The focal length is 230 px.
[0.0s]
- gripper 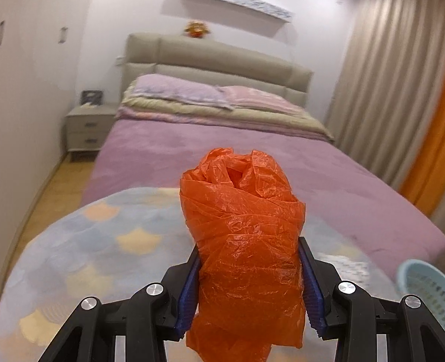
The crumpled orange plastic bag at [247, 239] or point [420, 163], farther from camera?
point [420, 163]
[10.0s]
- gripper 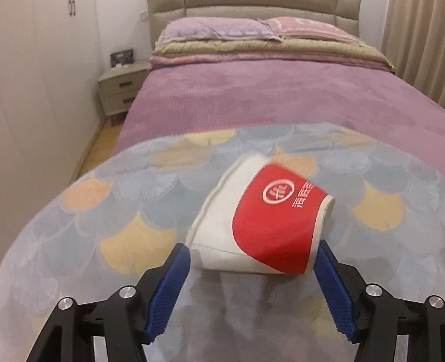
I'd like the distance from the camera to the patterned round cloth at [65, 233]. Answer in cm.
16.0
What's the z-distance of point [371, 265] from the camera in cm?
13.1
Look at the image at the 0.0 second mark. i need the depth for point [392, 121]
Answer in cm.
163.4
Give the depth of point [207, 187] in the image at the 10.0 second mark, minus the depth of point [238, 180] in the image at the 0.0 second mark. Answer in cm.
7.1
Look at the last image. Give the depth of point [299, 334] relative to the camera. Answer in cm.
10.8
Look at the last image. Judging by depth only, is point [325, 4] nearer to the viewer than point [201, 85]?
Nope
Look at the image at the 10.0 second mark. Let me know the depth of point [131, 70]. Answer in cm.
157.4
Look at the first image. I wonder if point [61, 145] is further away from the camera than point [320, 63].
Nope
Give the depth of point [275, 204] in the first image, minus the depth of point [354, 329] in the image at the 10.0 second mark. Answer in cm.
5.7
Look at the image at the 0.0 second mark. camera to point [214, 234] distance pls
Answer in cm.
9.8
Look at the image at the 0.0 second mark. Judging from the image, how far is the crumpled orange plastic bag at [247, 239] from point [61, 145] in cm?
216.5
